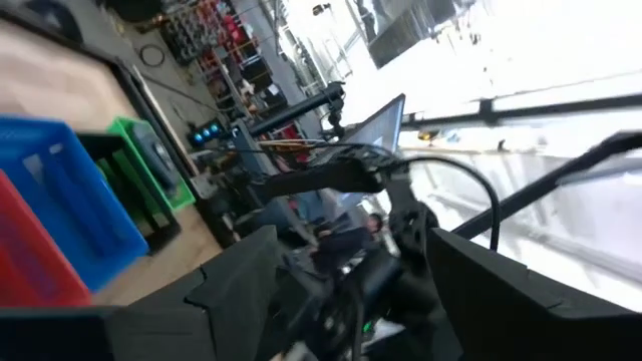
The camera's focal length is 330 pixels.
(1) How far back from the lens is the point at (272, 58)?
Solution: Around 414 centimeters.
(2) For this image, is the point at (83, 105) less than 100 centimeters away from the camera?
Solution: Yep
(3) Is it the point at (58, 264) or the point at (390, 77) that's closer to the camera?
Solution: That would be the point at (58, 264).
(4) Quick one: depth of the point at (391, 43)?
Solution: I'd say 370 centimeters.
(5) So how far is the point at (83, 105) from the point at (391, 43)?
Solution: Straight line: 372 centimeters.
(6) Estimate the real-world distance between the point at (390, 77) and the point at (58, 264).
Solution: About 417 centimeters apart.
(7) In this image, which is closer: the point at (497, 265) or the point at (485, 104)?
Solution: The point at (497, 265), I think.
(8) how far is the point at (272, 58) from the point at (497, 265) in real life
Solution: About 443 centimeters.
